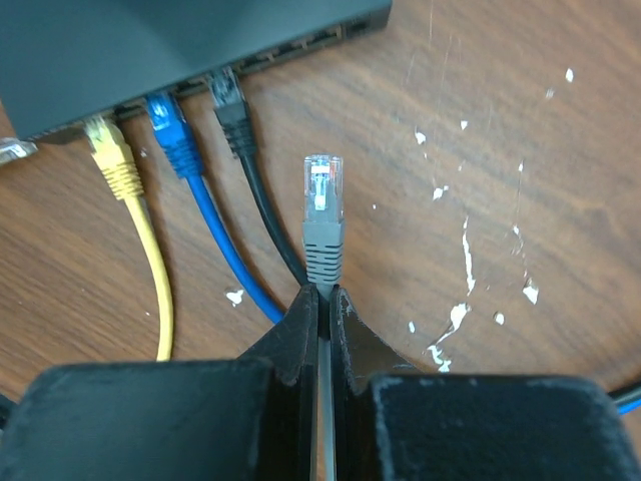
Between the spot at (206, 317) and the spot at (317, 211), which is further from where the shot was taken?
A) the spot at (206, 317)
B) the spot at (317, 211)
A) the spot at (206, 317)
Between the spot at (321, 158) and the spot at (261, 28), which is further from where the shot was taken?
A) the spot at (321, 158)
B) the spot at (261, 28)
B) the spot at (261, 28)
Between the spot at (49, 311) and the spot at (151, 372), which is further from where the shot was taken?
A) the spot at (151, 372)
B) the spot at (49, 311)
B) the spot at (49, 311)
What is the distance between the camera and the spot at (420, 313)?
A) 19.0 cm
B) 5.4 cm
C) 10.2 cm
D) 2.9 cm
A) 19.0 cm
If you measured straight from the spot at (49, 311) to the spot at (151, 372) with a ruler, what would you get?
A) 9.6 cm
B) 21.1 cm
B) 21.1 cm
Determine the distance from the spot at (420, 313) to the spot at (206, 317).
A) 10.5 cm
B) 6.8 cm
A) 10.5 cm
